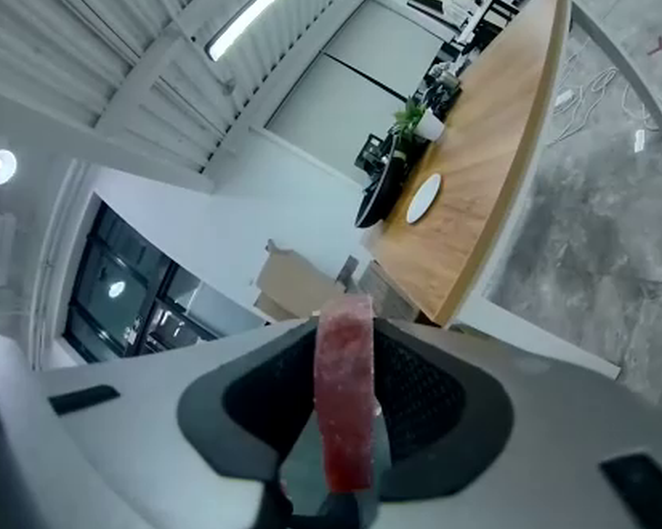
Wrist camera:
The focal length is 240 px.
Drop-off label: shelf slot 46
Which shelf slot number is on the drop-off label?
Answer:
The drop-off label says shelf slot 46.
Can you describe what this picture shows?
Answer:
A gripper holds a reddish strip-like object in a tilted view of a room with a table, a potted plant, cardboard boxes and dark windows.
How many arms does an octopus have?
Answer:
Eight arms
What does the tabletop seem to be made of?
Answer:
Light brown wood
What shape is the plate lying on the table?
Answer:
The plate is round.
What is the depth value of the wooden table @ <497, 173>?
Answer:
0.34 m or so.
Which is further into the scene, pixel <197, 125> or pixel <326, 48>?
Answer:
Pixel <326, 48> is deeper.
How far into the scene is the white plate @ <423, 199>, counting from the camera?
Answer:
It's about 0.63 m away.
